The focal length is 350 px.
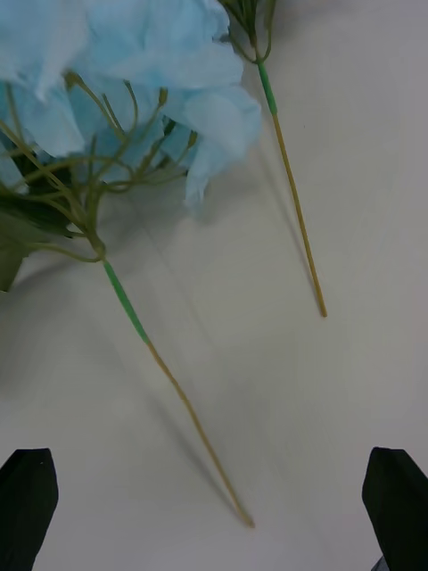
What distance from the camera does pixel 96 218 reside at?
19.4 centimetres

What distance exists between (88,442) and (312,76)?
28.9cm

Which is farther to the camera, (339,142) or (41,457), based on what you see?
(339,142)

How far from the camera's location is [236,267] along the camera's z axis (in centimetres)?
22.9

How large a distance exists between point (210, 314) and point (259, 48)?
7.35 inches

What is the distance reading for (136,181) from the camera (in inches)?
7.50

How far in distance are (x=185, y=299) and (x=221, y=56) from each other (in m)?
0.127

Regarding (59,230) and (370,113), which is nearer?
(59,230)

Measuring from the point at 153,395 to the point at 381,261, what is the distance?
20.4cm

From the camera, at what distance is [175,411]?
21.0cm

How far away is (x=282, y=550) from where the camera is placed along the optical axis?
23.7cm

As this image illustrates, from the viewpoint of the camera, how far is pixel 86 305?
19.1cm

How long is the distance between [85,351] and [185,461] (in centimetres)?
9.1

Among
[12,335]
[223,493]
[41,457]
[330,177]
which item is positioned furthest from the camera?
[330,177]

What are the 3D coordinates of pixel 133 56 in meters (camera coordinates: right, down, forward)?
(-0.030, -0.087, 0.131)

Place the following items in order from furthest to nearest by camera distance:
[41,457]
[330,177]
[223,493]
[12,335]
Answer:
[330,177]
[223,493]
[12,335]
[41,457]

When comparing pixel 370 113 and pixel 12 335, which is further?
pixel 370 113

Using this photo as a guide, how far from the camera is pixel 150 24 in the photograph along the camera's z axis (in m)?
0.135

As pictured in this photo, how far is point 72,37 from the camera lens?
11.8 centimetres

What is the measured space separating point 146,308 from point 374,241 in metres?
0.189

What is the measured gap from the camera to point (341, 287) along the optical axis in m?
0.263

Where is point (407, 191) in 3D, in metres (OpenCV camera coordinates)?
(0.165, -0.080, 0.294)

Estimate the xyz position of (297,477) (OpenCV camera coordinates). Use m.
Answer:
(0.060, 0.135, 0.243)
